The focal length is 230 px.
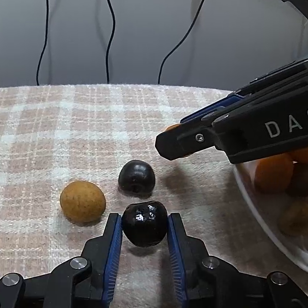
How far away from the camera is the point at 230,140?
76mm

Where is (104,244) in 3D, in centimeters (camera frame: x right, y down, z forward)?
(-2.1, 3.9, 9.1)

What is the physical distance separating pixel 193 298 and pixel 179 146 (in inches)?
3.47

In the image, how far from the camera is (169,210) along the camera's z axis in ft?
0.501

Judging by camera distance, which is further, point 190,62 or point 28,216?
point 190,62

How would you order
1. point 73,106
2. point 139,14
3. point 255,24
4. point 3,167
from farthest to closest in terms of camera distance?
1. point 255,24
2. point 139,14
3. point 73,106
4. point 3,167

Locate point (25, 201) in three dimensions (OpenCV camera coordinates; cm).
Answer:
(-8.5, 3.1, 13.0)

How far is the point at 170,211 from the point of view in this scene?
0.152 meters

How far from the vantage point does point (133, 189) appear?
0.481 feet

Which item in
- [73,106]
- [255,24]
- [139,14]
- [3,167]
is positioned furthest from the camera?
[255,24]

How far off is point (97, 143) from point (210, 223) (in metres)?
0.106

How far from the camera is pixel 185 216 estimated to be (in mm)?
152

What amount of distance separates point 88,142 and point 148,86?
4.32 inches

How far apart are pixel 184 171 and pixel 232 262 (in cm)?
8.0

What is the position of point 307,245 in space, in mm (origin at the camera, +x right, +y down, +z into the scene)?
(126, 72, 142)

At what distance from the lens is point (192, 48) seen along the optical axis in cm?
41.6

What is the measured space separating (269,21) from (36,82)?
50.4 cm

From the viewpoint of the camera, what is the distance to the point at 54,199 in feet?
0.449

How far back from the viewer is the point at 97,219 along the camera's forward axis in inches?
5.36

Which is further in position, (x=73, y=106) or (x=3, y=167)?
(x=73, y=106)

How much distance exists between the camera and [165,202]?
0.513 feet

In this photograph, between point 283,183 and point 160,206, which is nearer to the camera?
point 160,206

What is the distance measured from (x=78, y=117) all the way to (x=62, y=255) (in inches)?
4.74
